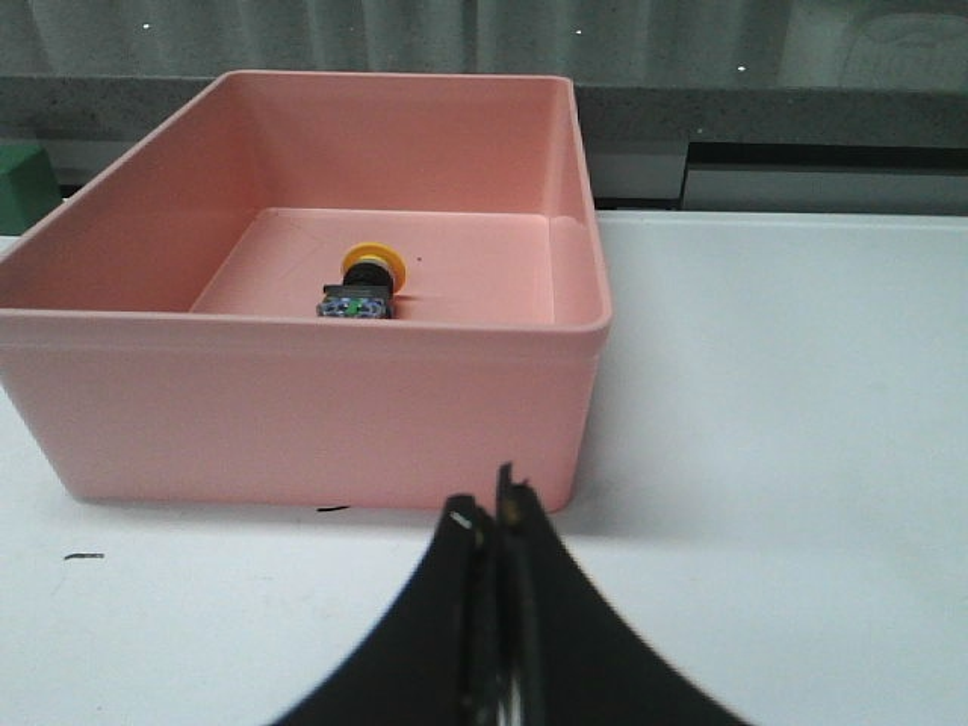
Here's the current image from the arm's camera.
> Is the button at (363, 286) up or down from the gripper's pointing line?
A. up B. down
B.
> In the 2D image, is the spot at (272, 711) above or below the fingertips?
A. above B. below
B.
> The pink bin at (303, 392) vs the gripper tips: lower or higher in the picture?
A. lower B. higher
B.
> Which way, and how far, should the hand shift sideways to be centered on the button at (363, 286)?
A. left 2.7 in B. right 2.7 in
A.
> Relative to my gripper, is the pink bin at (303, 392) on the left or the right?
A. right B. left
B.
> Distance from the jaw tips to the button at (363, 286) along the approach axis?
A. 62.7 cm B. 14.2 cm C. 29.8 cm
C.
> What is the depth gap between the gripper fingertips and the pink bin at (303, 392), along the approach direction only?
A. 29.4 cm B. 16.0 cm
B.
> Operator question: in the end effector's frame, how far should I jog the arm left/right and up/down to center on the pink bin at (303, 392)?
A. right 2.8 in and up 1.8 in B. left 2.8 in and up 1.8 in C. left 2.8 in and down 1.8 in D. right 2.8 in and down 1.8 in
C.
